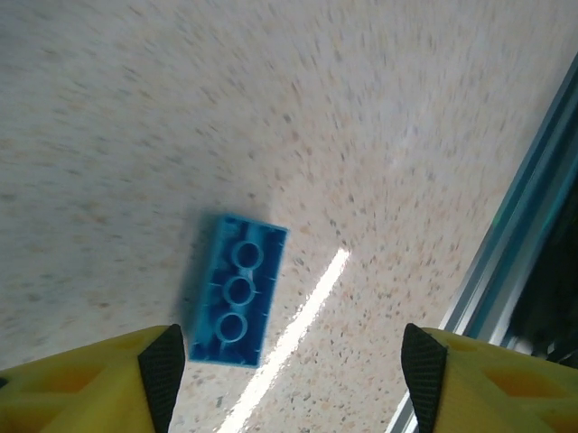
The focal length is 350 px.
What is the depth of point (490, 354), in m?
0.071
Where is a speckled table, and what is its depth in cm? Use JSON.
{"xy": [361, 117], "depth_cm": 20.5}
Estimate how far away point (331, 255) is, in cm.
19.5
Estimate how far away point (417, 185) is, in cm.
21.7
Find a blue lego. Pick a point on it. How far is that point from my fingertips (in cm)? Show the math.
Where the fingertips would meet: at (293, 345), depth ≈ 9.3 cm
Blue lego: at (235, 290), depth ≈ 15.6 cm
Forward = object depth - fingertip depth = 15.6 - 9.3 = 6.3 cm
Right of the fingertips ≈ -2.5 cm
Down from the fingertips ≈ -0.1 cm
Total distance = √(forward² + right² + down²) = √(6.3² + (-2.5)² + (-0.1)²) = 6.8 cm
